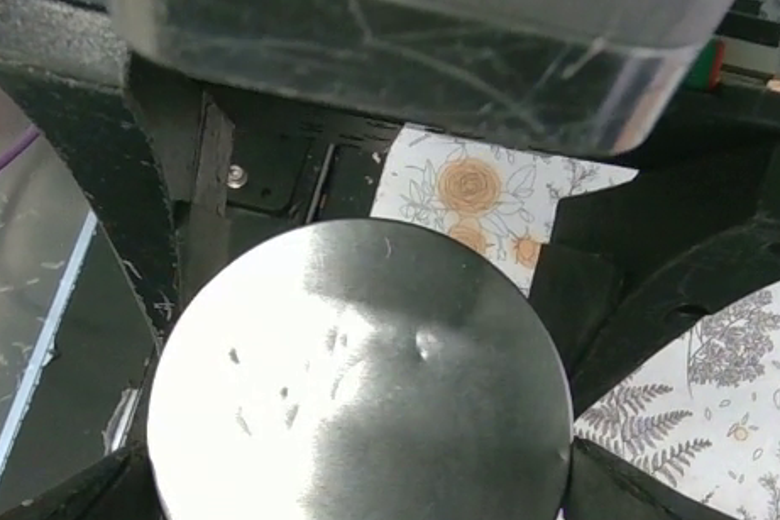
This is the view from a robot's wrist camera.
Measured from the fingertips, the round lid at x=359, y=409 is 1.5cm away.
